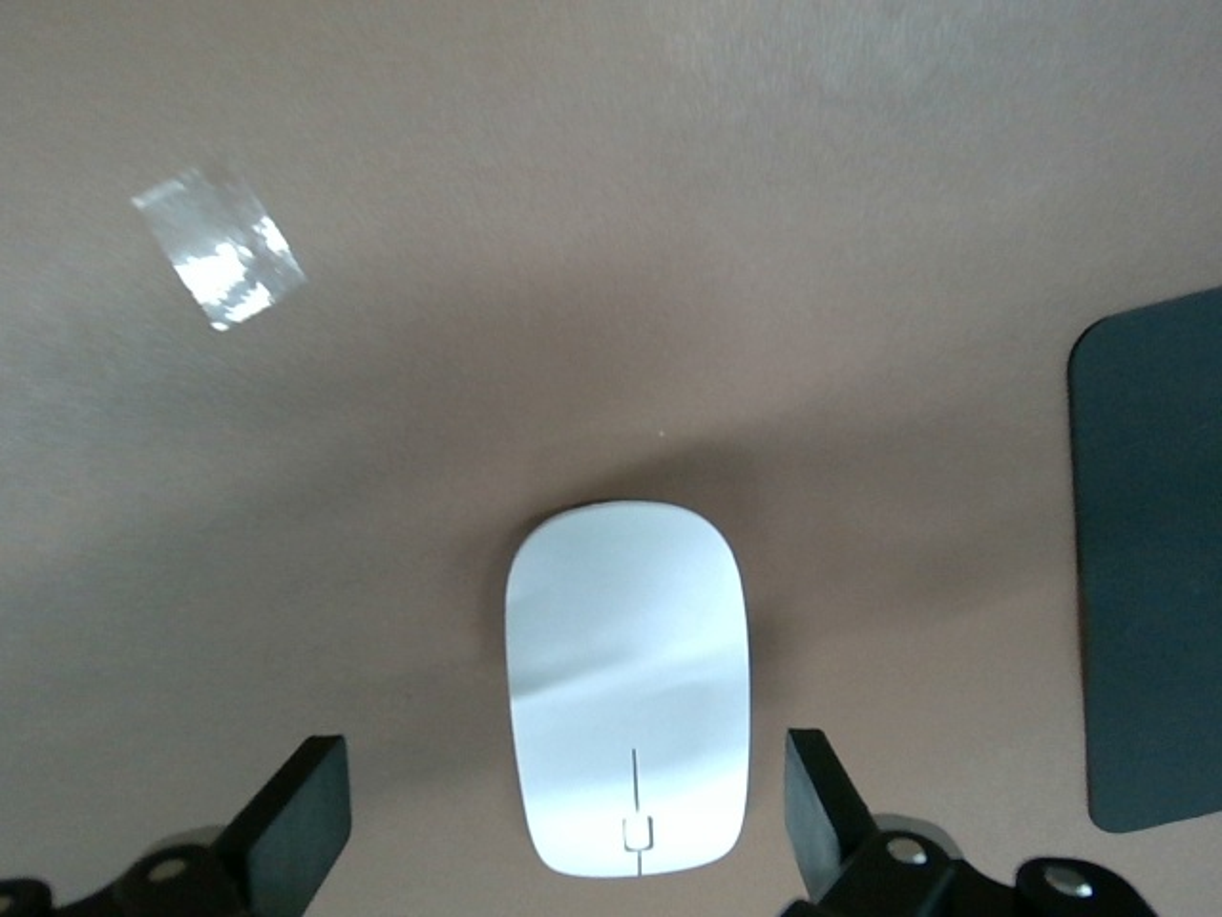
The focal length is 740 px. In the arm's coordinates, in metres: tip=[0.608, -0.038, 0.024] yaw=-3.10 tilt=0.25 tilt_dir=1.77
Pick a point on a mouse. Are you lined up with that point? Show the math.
Mouse: at (625, 602)
Spot straight below the gripper: (571, 694)
Offset right in the image ≈ 0.014 m
Offset up in the image ≈ 0.023 m
Image right, in the arm's axes = (cos(yaw), sin(yaw)) = (cos(-3.10), sin(-3.10)) = (-0.999, -0.042)
Image up, in the arm's axes = (-sin(yaw), cos(yaw)) = (0.042, -0.999)
Move = offset right · image right + offset up · image up = 0.014 · (-0.999, -0.042) + 0.023 · (0.042, -0.999) = (-0.013, -0.024) m
New position = tip + move = (0.608, -0.038) + (-0.013, -0.024) = (0.595, -0.062) m
Length of the move = √((-0.013)² + (-0.024)²) = 0.027 m
Lined up (within 0.02 m)? 0.027 ≥ 0.02, so no
